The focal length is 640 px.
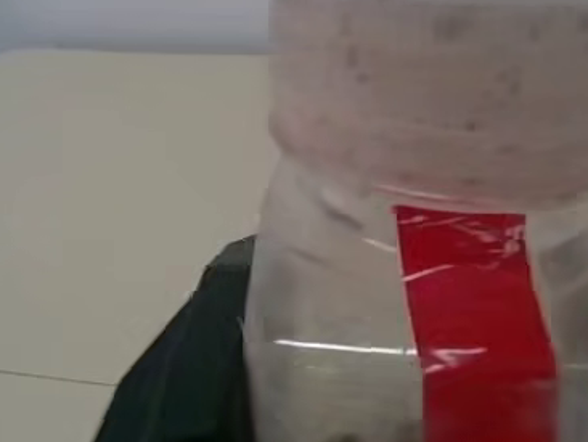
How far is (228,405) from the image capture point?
6.2 cm

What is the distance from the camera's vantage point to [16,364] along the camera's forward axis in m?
0.260

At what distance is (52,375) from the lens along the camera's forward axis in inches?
9.91

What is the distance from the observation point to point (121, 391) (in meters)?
0.068

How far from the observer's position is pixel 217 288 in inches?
2.96

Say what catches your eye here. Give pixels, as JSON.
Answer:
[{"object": "cap", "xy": [473, 60]}]

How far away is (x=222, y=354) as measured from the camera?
6.7cm
